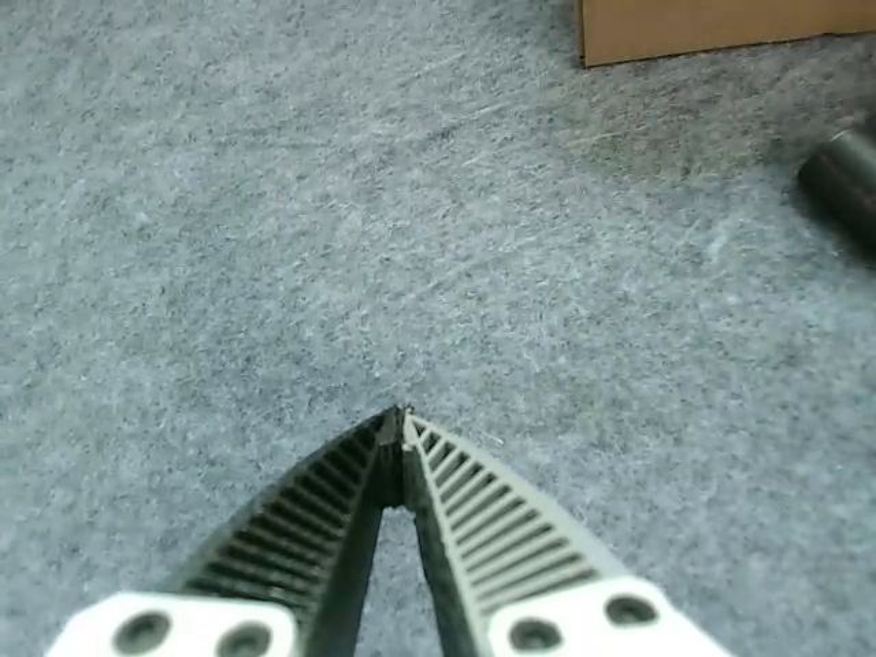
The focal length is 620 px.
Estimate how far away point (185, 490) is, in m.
0.18
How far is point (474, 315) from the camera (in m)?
0.17
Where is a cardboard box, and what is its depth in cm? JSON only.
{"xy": [622, 30], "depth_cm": 17.1}
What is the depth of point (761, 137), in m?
0.17
